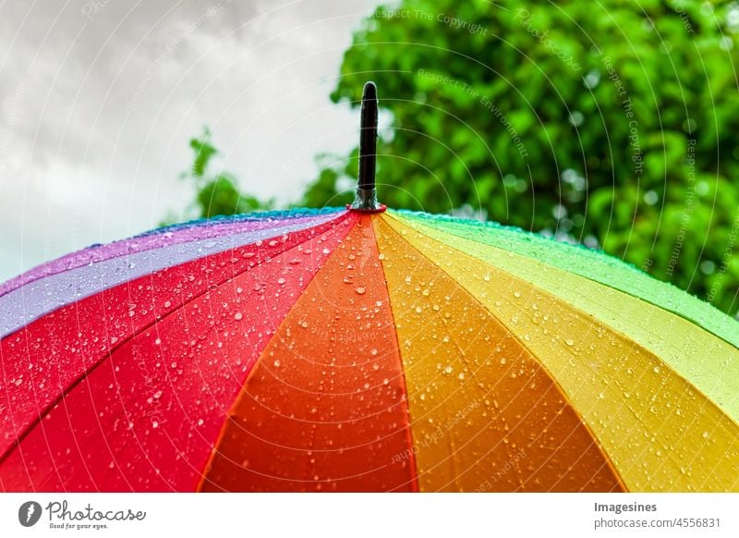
camera to the black umbrella tip located at (368, 153) distance pls
Roughly is fine. From the look of it, the black umbrella tip located at (368, 153) is 26 inches from the camera.
Give me the range from the camera to the spot at pixel (523, 282). Roughly is fine. The depth at the spot at pixel (523, 282) is 26 inches.
Could you estimate how far the spot at pixel (319, 367) is from the camera? Roughly is fine. The z-distance from the camera to the spot at pixel (319, 367) is 23 inches.
